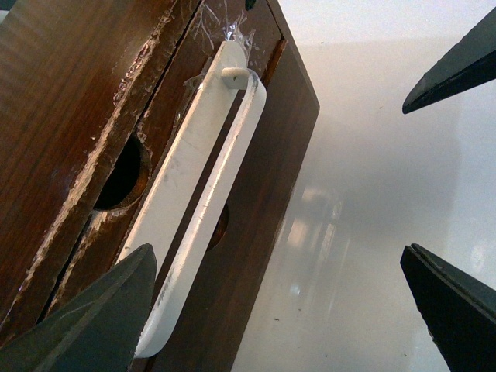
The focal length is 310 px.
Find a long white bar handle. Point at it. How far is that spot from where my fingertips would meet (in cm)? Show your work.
Where the fingertips would meet: pixel (274, 255), depth ≈ 10.2 cm
Long white bar handle: pixel (204, 194), depth ≈ 15.6 cm
Ahead = object depth - fingertip depth = 15.6 - 10.2 = 5.4 cm
Right of the fingertips ≈ -3.1 cm
Down from the fingertips ≈ -1.9 cm
Total distance = √(ahead² + right² + down²) = √(5.4² + (-3.1)² + (-1.9)²) = 6.5 cm
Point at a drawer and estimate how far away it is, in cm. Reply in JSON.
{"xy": [167, 116], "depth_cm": 16.6}
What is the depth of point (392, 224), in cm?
27.3
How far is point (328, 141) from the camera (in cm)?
33.7
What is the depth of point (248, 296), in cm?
28.1
